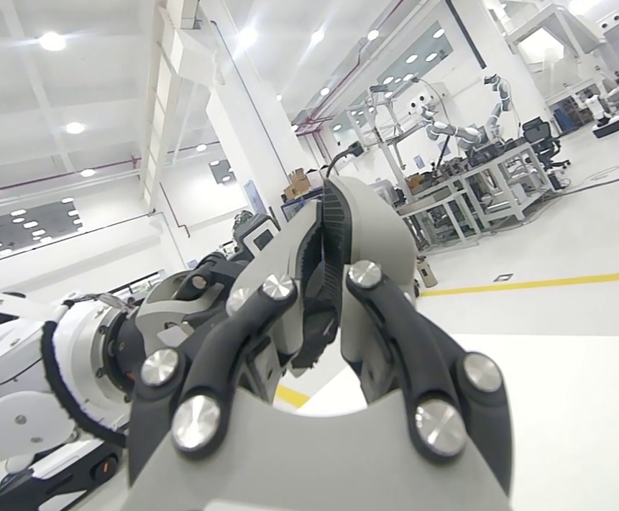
- Estimate the camera's range to the surface at x=265, y=99. (in meters) Reply in plain English.
- Roughly 4.67 meters from the viewpoint.
- Is the surface at x=29, y=77 in front of the surface at x=42, y=186, as seen from the camera? (yes/no)
- Yes.
- Taking depth into account, what's the distance between the surface at x=468, y=298 and the surface at x=448, y=240? (in meters) Reply in plain English.
- I'd say 1.87 meters.
- In the actual world, the surface at x=29, y=77 is how far from the surface at x=42, y=186? (in meters) Reply in plain English.
- Looks like 2.68 meters.
- What's the range from the camera to the surface at x=587, y=169? (in meters) Reply in plain English.
- Roughly 4.05 meters from the viewpoint.
- Need the closer of the surface at x=468, y=298 and the surface at x=163, y=223 to the camera. Reply in plain English.
- The nearer one is the surface at x=468, y=298.
- What's the camera depth reading for the surface at x=448, y=240? (in meters) Reply in plain English.
- 4.17 meters from the camera.
- Estimate, in the real 3D scene, the distance from the surface at x=265, y=99 to the surface at x=587, y=169. (in meters) Reply in plain English.
- That's roughly 4.68 meters.
